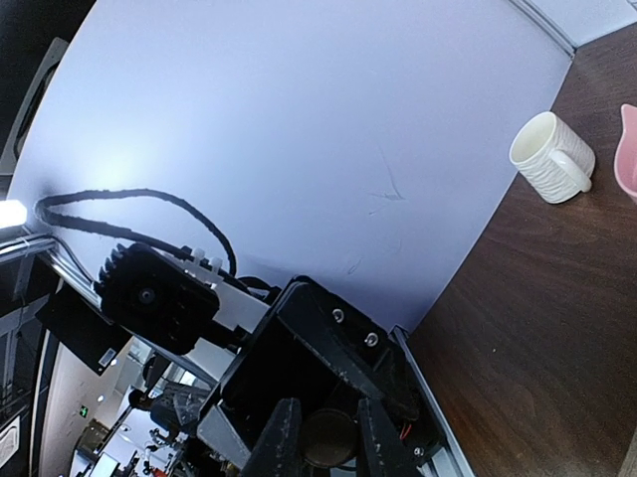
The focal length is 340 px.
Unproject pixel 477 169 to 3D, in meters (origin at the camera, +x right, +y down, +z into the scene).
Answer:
(0.290, -0.125, 0.585)

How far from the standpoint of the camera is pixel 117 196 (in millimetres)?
571

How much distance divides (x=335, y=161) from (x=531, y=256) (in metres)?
0.355

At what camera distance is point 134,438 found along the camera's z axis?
2.992m

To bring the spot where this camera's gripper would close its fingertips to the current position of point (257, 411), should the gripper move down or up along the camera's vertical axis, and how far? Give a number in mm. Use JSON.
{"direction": "down", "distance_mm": 31}

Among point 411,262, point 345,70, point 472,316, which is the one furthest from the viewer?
point 411,262

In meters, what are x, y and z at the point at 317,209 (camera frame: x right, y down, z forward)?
(-0.011, -0.047, 0.593)

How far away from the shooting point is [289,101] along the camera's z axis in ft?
1.839

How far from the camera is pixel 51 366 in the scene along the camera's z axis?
3.004 m

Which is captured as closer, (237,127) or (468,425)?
(468,425)

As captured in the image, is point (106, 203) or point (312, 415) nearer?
point (312, 415)

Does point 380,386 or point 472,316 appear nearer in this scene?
point 380,386

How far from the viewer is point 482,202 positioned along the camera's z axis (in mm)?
593

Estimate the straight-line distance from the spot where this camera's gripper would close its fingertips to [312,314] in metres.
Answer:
0.053

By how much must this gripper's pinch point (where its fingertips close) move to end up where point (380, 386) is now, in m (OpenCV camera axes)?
(0.017, -0.005, 0.010)

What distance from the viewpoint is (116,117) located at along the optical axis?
0.547 m

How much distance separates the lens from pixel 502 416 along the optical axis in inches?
11.04

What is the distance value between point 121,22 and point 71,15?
137.0 cm

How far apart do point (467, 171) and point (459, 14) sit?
0.328 meters

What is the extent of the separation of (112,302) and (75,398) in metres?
5.439

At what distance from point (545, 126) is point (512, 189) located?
16.7 cm

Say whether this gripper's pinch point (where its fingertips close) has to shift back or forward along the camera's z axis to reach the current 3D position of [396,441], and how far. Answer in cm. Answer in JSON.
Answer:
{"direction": "back", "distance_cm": 2.5}

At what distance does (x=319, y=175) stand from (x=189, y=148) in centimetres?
24.2

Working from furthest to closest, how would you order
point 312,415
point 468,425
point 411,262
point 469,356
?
point 411,262
point 469,356
point 468,425
point 312,415

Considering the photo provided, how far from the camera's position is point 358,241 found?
60.4 cm

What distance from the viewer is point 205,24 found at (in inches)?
20.68

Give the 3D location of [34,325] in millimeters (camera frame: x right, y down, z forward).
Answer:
(-3034, 942, 2552)
